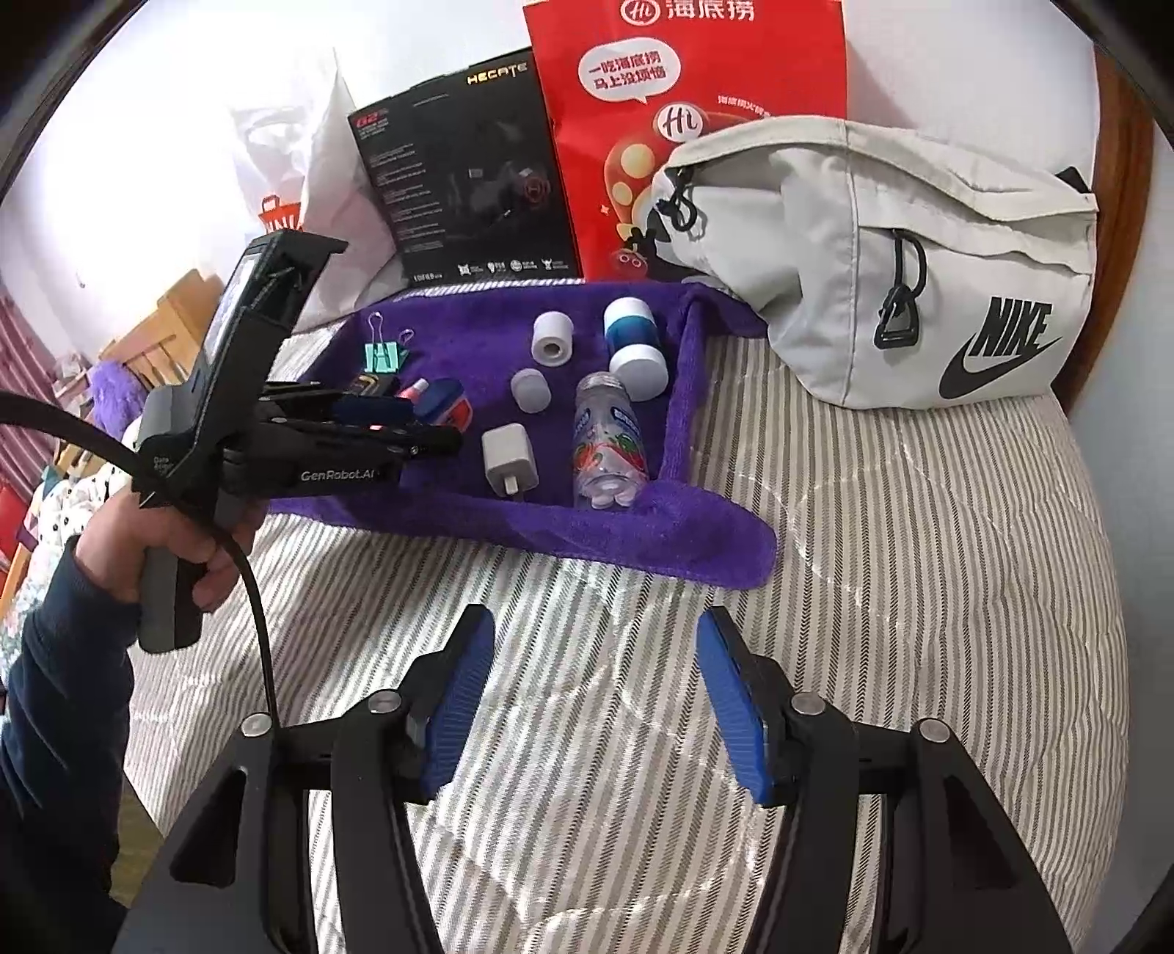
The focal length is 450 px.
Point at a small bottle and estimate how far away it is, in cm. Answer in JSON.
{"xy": [609, 465], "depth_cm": 21.0}
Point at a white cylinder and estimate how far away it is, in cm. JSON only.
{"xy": [552, 326], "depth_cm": 30.2}
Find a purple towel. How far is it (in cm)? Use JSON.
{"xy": [687, 531], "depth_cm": 19.0}
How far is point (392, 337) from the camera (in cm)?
37.8
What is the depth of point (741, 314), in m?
0.294
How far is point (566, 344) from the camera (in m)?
0.301
